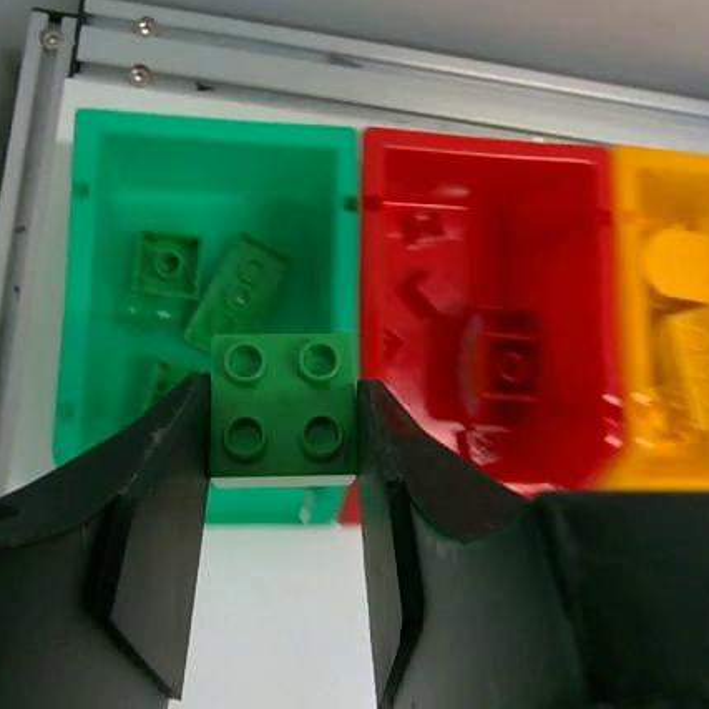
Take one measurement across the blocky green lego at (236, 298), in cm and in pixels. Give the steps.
True size ≈ 3.0 cm
Endpoints: (211, 284), (263, 313)
Apparent size = √((263 − 211)² + (313 − 284)²) = 60 px
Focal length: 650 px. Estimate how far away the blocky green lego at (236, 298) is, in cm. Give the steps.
Depth = focal length × true size ÷ apparent size = 650 × 3.0 ÷ 60 = 32.5 cm
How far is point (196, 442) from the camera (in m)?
0.126
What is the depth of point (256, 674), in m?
0.325
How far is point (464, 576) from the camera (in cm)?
4.9
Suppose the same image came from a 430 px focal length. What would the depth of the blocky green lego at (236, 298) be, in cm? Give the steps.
Depth = focal length × true size ÷ apparent size = 430 × 3.0 ÷ 60 = 21.5 cm
